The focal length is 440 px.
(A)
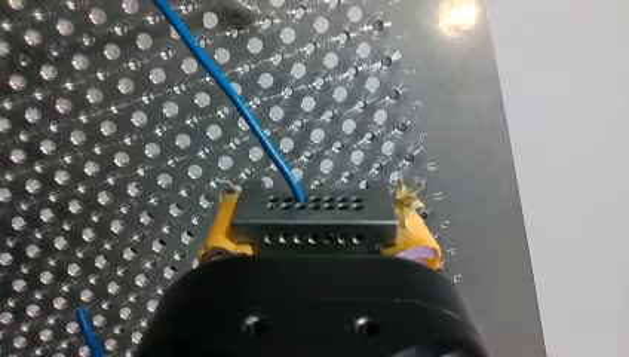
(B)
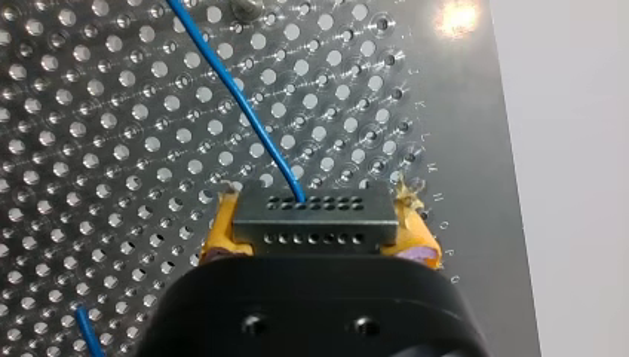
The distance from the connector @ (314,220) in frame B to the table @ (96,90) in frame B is 195 millimetres.
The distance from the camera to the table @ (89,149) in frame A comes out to 274 millimetres.
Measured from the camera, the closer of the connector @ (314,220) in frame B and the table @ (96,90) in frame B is the connector.
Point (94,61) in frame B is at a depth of 258 millimetres.
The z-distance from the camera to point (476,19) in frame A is 253 millimetres.
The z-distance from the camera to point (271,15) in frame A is 252 millimetres.
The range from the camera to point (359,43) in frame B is 256 millimetres.
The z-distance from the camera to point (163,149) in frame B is 273 millimetres.
